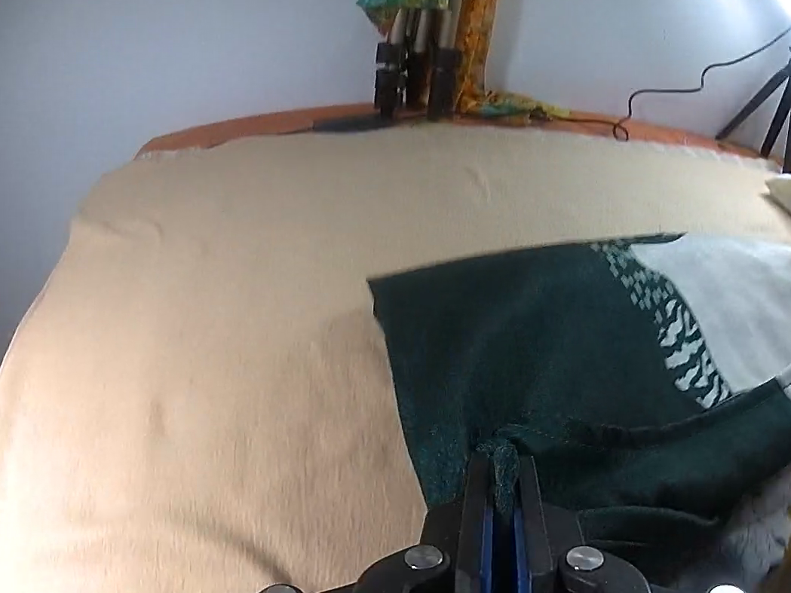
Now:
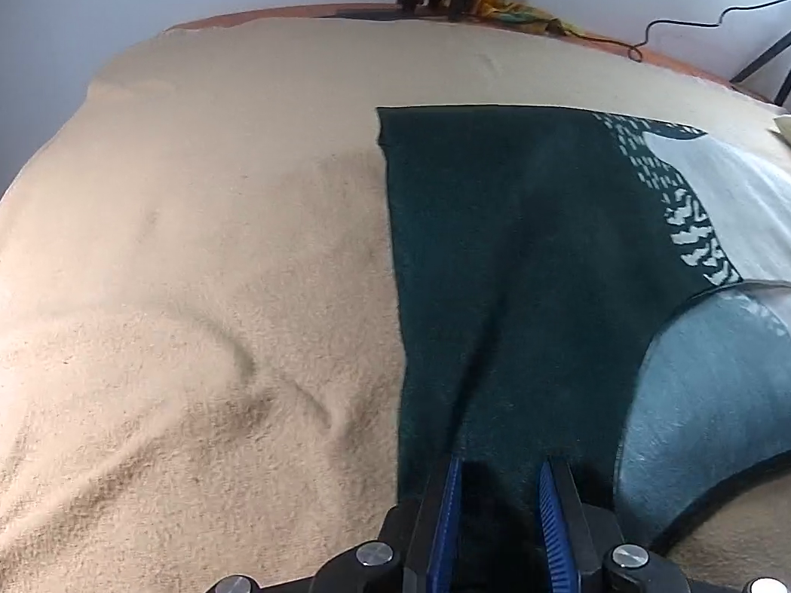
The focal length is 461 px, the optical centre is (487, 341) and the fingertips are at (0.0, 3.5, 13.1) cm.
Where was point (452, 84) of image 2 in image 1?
[442, 214]
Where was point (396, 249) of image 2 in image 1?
[409, 446]
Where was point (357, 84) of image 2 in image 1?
[345, 224]
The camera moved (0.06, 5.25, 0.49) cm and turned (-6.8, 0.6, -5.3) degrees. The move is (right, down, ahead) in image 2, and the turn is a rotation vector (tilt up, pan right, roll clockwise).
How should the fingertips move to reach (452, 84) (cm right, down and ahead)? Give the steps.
Match in image 1: (442, 214)
Lens distortion: too large to triangulate
Depth by eye ≈ 26.4 cm
Right of the camera ≈ -2.3 cm
Down from the camera ≈ -16.6 cm
Offset = (right, down, depth) - fingertips = (-2.3, -16.6, 26.4) - (0.0, 3.5, 13.1) = (-2.3, -20.1, 13.3) cm
Would closing now pinch that exact spot? no
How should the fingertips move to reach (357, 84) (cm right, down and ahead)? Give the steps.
Match in image 1: (345, 224)
Lens distortion: too large to triangulate
Depth by eye ≈ 24.5 cm
Right of the camera ≈ -8.1 cm
Down from the camera ≈ -16.0 cm
Offset = (right, down, depth) - fingertips = (-8.1, -16.0, 24.5) - (0.0, 3.5, 13.1) = (-8.1, -19.5, 11.4) cm
Would closing now pinch that exact spot? no
